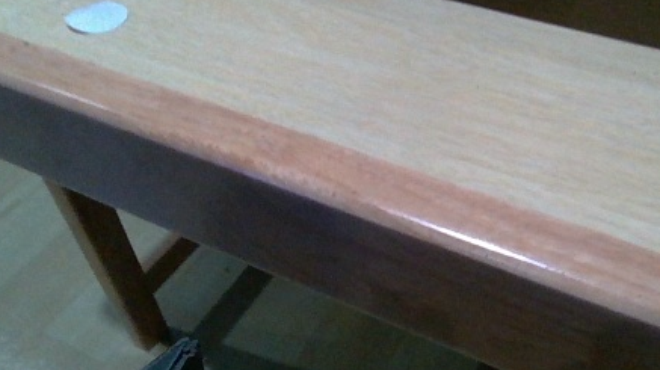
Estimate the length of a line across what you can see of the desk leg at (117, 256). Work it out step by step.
Actual size ≈ 5.4 cm
Opposite edges: (94, 270), (131, 249)
Size in pixels = √((131 − 94)² + (270 − 249)²) = 43 px
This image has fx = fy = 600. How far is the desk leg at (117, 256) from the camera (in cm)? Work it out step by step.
Distance = focal length × actual size / size in pixels = 600 × 5.4 / 43 = 75.3 cm
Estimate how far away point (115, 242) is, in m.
0.79
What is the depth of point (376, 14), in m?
0.25
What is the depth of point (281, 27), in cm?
23.8
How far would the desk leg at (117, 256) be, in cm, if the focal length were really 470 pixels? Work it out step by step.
Distance = focal length × actual size / size in pixels = 470 × 5.4 / 43 = 59.0 cm
